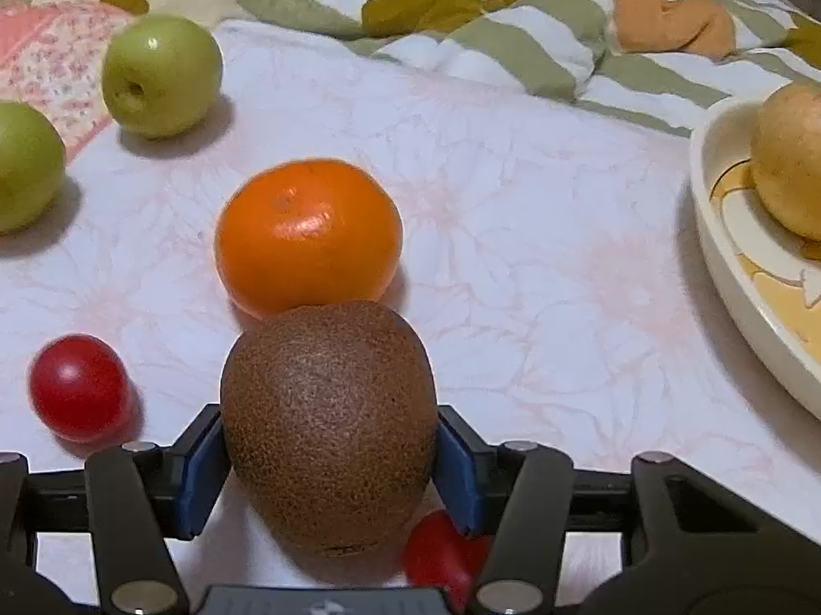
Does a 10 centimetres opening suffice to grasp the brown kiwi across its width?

yes

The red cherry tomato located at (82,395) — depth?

About 16.5 centimetres from the camera.

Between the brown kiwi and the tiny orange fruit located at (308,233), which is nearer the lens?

That would be the brown kiwi.

